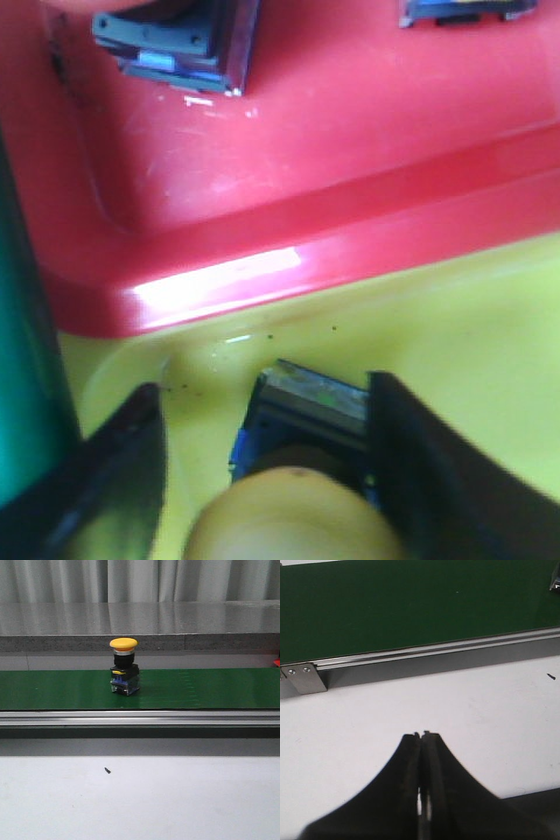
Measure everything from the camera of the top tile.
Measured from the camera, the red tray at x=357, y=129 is 16.0 centimeters away.
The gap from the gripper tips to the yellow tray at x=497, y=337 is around 7.8 centimeters.
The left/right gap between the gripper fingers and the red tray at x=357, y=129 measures 2.4 centimeters to the right.
